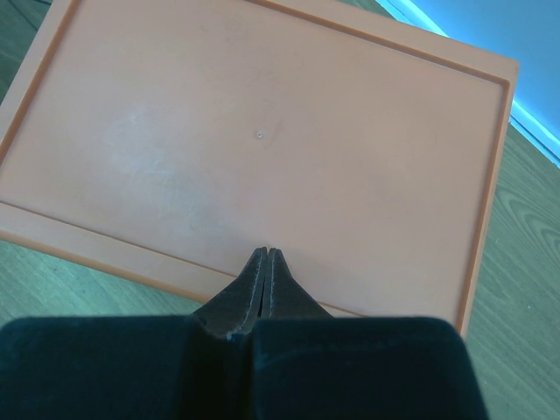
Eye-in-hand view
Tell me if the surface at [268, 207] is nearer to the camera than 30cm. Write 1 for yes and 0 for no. 1
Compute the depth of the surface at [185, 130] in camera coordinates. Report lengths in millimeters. 155mm
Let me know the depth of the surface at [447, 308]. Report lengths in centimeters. 15.0cm
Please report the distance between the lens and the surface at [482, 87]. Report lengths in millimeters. 169mm
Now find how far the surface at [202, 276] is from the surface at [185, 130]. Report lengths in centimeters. 6.6cm
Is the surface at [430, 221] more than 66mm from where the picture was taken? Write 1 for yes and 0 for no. 1
